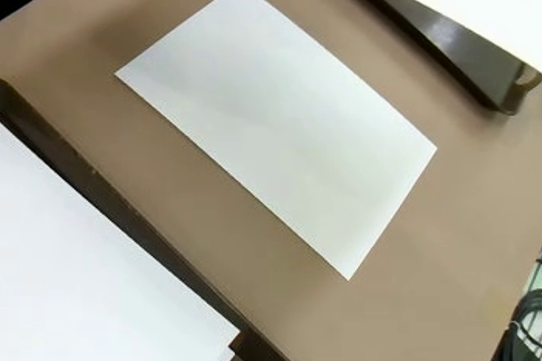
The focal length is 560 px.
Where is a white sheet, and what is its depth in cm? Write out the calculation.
Pixel: (246, 84)
Endpoints: (179, 24), (393, 213)
Apparent size = √((393 − 179)² + (213 − 24)²) = 286 px
Physical size ≈ 29.6 cm
Depth = focal length × physical size ÷ apparent size = 560 × 29.6 ÷ 286 = 58.0 cm
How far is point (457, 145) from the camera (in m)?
0.60
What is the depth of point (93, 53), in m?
0.53
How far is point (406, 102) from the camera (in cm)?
60.2
